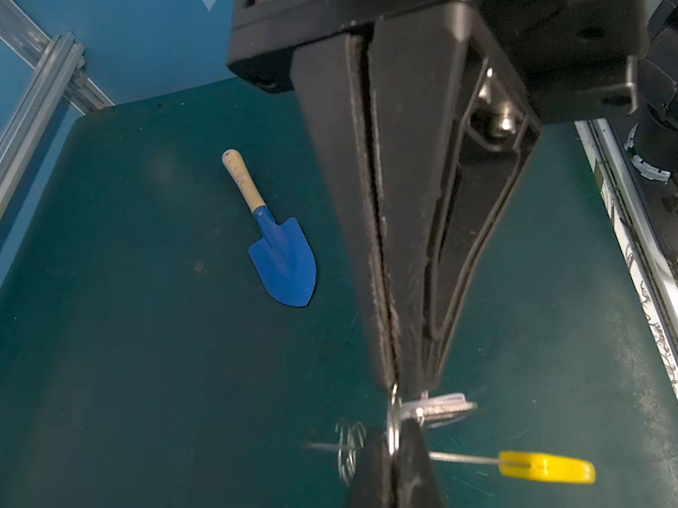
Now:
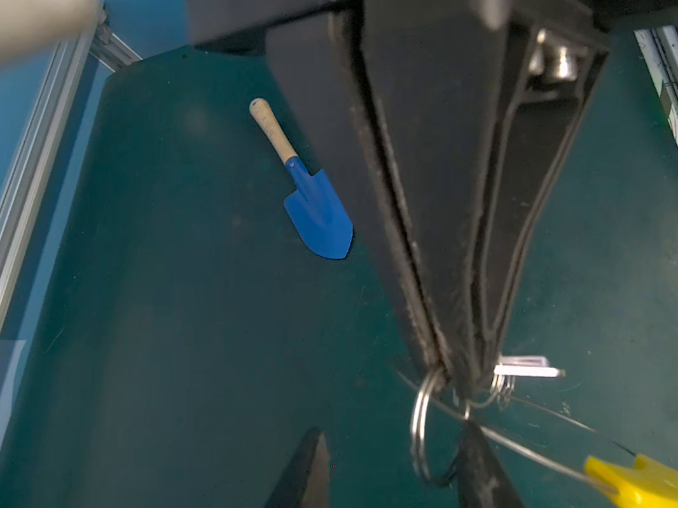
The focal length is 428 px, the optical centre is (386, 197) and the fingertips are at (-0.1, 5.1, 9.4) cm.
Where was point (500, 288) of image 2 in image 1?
[449, 293]
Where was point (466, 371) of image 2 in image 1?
[412, 359]
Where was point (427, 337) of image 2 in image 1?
[383, 318]
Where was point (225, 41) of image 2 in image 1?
[254, 62]
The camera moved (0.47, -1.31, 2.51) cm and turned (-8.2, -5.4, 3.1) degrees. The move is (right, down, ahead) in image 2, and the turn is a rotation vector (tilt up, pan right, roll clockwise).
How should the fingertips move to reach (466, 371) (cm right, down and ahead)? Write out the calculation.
In image 1: (412, 359)
Lens distortion: small
Without the rotation = (412, 359) rotated by (8.2, 5.4, -3.1) degrees = (458, 291)
Parallax in y = 291 - 371 = -80 px
Pixels from centre = 291 - 197 = 94 px
Depth = (focal length · move down - pixels from centre · move ahead) / parallax = (428 · (-1.31) - 94 · 2.51) / (-80) = (-560.68 - 235.94) / (-80) = -796.62 / (-80) = 10.0 cm
Right of the camera ≈ 1.9 cm
Down from the camera ≈ 3.8 cm
Offset = (right, down, depth) - fingertips = (1.9, 3.8, 10.0) - (-0.1, 5.1, 9.4) = (2.0, -1.3, 0.6) cm
Between the fingers? maybe
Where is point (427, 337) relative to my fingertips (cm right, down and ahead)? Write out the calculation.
In image 1: (383, 318)
Lens distortion: small
Without the rotation = (383, 318) rotated by (8.2, 5.4, -3.1) degrees = (428, 253)
Parallax in y = 253 - 337 = -84 px
Pixels from centre = 253 - 197 = 56 px
Depth = (focal length · move down - pixels from centre · move ahead) / parallax = (428 · (-1.31) - 56 · 2.51) / (-84) = (-560.68 - 140.56) / (-84) = -701.24 / (-84) = 8.3 cm
Right of the camera ≈ 0.8 cm
Down from the camera ≈ 2.5 cm
Offset = (right, down, depth) - fingertips = (0.8, 2.5, 8.3) - (-0.1, 5.1, 9.4) = (0.9, -2.6, -1.1) cm
Between the fingers? no
